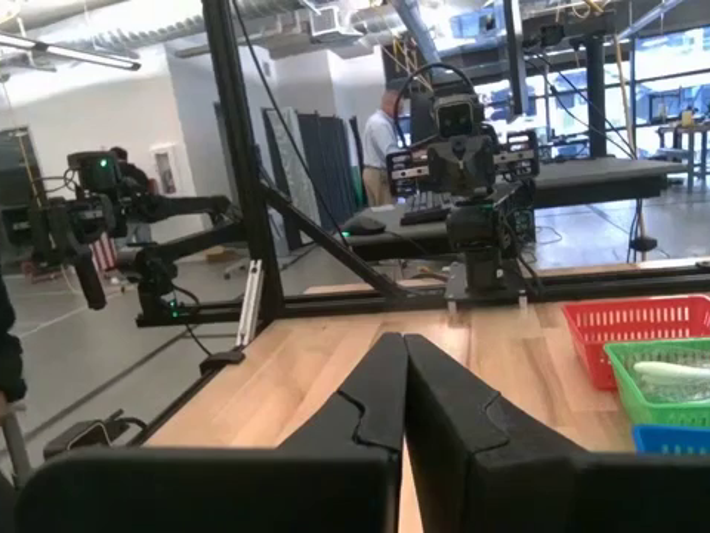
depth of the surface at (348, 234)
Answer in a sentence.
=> Looking through the camera, the surface at (348, 234) is about 45.1 in away.
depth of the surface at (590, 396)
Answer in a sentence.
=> Looking through the camera, the surface at (590, 396) is about 18.1 in away.
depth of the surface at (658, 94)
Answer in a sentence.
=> Looking through the camera, the surface at (658, 94) is about 172.3 in away.
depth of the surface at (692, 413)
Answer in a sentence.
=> Looking through the camera, the surface at (692, 413) is about 13.0 in away.
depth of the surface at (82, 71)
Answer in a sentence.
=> Looking through the camera, the surface at (82, 71) is about 182.8 in away.
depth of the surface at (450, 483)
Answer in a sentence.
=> Looking through the camera, the surface at (450, 483) is about 2.6 in away.
